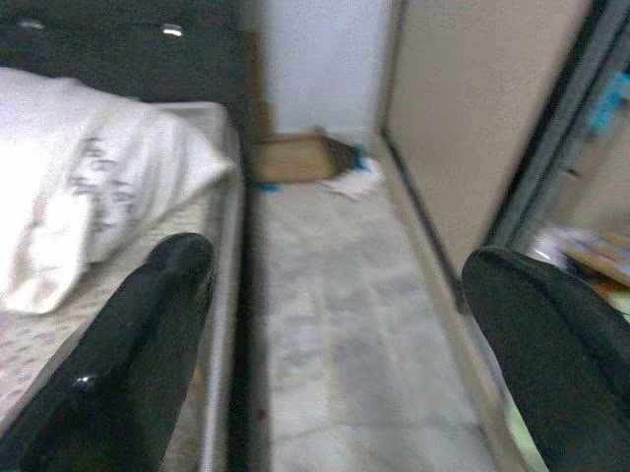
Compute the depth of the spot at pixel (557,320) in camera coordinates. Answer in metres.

approximately 0.069 m

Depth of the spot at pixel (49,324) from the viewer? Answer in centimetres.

approximately 48.9 cm

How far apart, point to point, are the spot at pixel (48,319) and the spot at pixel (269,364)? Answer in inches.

approximately 21.1 in

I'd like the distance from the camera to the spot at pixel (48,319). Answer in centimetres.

approximately 49.4 cm

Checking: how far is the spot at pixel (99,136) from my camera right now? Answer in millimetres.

approximately 567 mm

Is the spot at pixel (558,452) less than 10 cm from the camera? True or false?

true

